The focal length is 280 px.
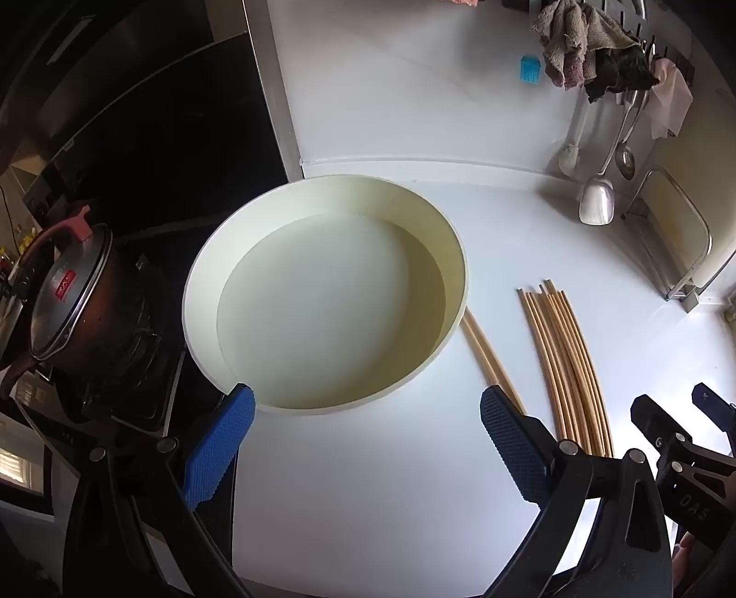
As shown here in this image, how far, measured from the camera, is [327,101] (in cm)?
34.0

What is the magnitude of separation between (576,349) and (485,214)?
0.243m

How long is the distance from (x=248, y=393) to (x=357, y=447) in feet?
0.570

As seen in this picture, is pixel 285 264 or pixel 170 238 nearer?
pixel 285 264

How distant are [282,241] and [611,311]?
47.2 centimetres

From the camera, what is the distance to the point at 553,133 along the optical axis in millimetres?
334

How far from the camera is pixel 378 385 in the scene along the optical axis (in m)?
0.244

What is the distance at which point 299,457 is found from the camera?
0.775 feet

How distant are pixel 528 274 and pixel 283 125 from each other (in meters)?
0.402

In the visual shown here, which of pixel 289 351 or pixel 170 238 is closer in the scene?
pixel 289 351

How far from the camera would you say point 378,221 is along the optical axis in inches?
13.97

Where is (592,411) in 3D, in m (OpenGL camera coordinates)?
(0.247, -0.113, -0.221)

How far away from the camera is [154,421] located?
25.1 centimetres

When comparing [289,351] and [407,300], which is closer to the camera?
[289,351]

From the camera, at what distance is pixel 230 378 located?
0.241m

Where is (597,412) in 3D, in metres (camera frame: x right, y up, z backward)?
(0.257, -0.118, -0.222)

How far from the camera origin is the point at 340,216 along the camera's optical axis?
364 millimetres

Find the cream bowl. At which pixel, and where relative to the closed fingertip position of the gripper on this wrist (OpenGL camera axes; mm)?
(453, 258), offset (86, 84, -140)
